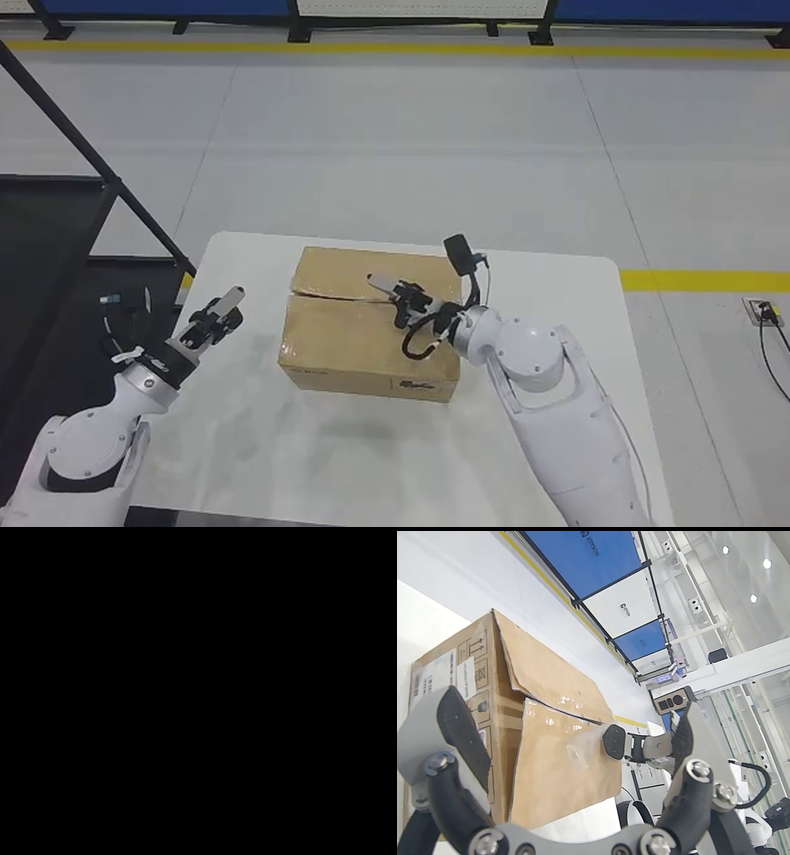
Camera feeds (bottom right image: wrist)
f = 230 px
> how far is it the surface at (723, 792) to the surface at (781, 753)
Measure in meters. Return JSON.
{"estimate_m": 8.16}
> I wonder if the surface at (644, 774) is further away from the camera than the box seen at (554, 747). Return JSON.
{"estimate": true}
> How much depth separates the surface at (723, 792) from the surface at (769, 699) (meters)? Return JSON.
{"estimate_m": 6.50}
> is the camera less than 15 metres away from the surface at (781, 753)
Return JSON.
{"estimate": true}
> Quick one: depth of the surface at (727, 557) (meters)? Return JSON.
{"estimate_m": 6.30}
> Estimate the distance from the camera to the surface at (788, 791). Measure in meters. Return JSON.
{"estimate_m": 6.14}
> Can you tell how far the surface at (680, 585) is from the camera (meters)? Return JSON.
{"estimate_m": 6.58}
